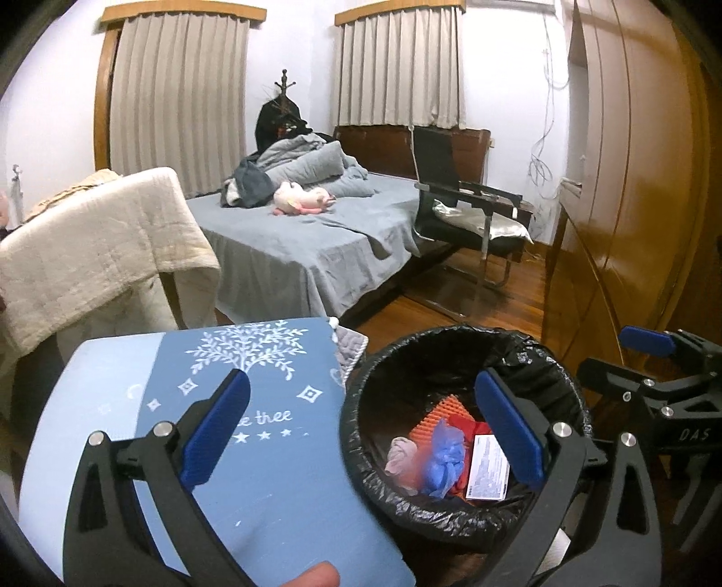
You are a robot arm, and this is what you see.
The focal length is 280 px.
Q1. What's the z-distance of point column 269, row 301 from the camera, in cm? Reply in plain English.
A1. Looks like 105.7 cm.

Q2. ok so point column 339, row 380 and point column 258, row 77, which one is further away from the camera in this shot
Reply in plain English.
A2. Looks like point column 258, row 77.

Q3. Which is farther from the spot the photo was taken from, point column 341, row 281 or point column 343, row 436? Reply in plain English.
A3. Point column 341, row 281 is more distant.

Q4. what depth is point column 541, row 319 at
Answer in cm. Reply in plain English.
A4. Its depth is about 138.9 cm.

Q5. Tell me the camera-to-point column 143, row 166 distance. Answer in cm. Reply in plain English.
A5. Close to 165.2 cm.

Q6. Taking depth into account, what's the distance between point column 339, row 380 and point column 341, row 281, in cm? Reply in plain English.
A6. It's about 66.9 cm.

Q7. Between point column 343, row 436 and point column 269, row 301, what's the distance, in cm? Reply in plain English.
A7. My estimate is 85.8 cm.

